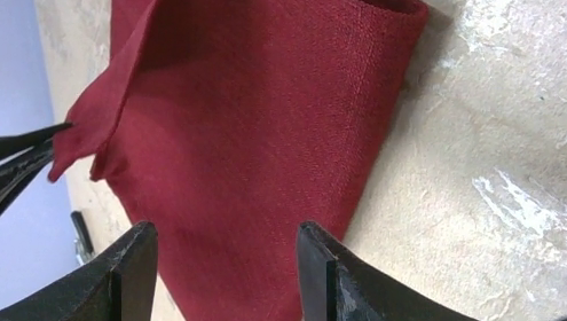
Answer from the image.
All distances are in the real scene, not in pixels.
range the spot at <16, 44> to the spot at <85, 200>	23.1 centimeters
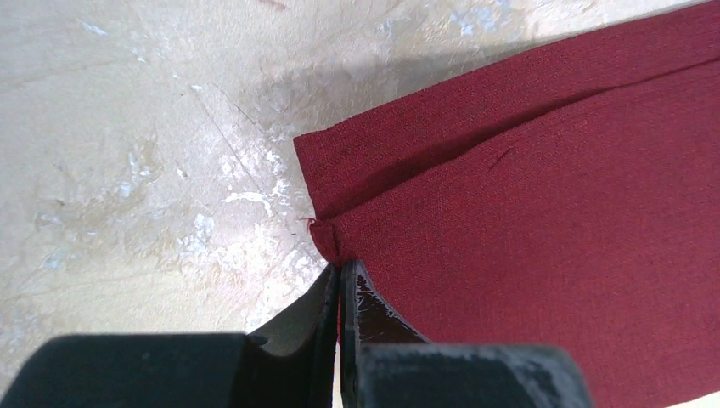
range the spot at <32, 43> to the spot at <599, 244>	26.0 centimeters
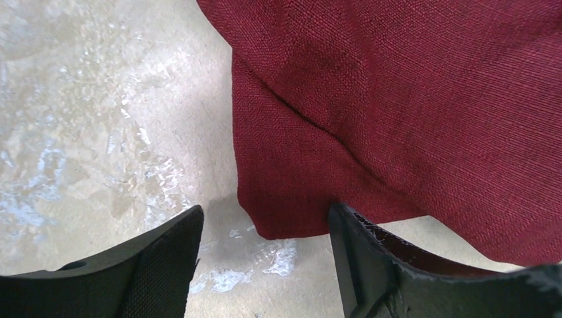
range the spot at <164, 263> to the spot at <137, 283>	1.8 centimeters
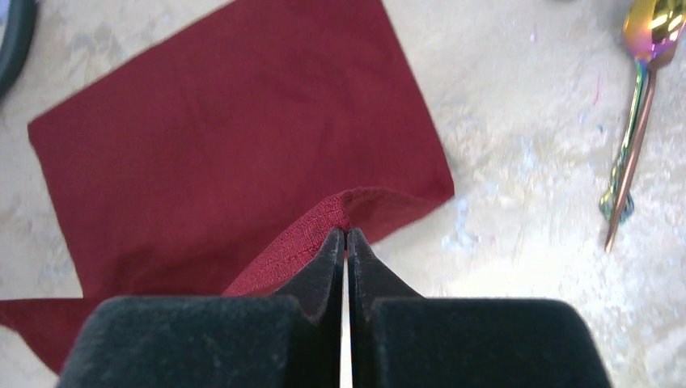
range the spot at <261, 167> to the spot at <230, 189>	4.7 centimeters
